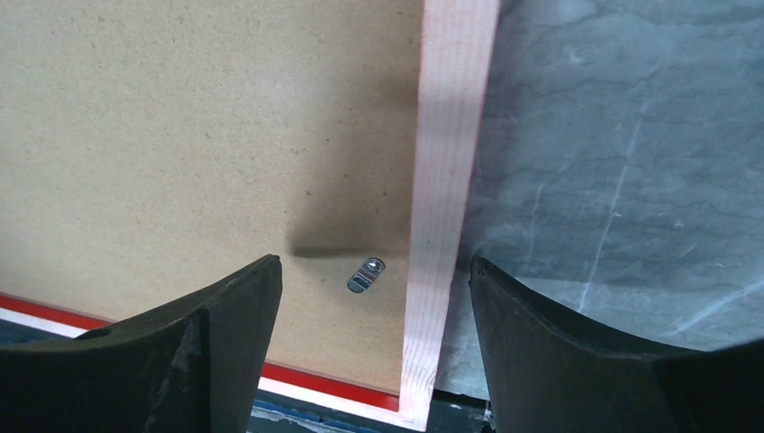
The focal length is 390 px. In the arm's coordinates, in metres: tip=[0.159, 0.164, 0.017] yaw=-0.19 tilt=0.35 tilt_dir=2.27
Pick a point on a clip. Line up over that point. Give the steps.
Clip: pixel (366, 274)
Going straight down, the gripper lands at: (377, 255)
Gap right in the picture ≈ -0.004 m
Gap up in the picture ≈ -0.009 m
Picture right, in the arm's axes = (cos(yaw), sin(yaw)) = (cos(-0.19), sin(-0.19)) = (0.982, -0.189)
Picture up, in the arm's axes = (-sin(yaw), cos(yaw)) = (0.189, 0.982)
Move = gap right × picture right + gap up × picture up = -0.004 × (0.982, -0.189) + (-0.009) × (0.189, 0.982) = (-0.006, -0.008) m
New position = tip + move = (0.159, 0.164) + (-0.006, -0.008) = (0.153, 0.156) m
Length of the move = √((-0.006)² + (-0.008)²) = 0.010 m
Lined up to begin with (within 0.02 m)? 0.010 < 0.02, so yes
